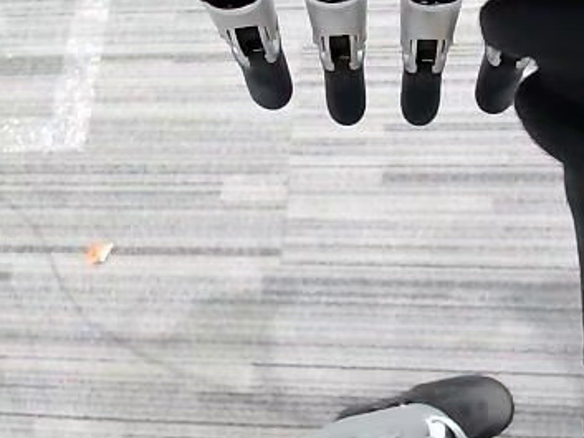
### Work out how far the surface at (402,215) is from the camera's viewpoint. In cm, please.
57.5 centimetres

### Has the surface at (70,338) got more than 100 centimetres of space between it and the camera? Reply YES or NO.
NO

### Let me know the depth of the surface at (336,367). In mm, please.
541 millimetres

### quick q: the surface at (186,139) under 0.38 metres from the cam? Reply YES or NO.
NO

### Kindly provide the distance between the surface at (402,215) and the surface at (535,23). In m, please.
0.528 metres

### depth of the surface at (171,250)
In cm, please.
64.7 centimetres

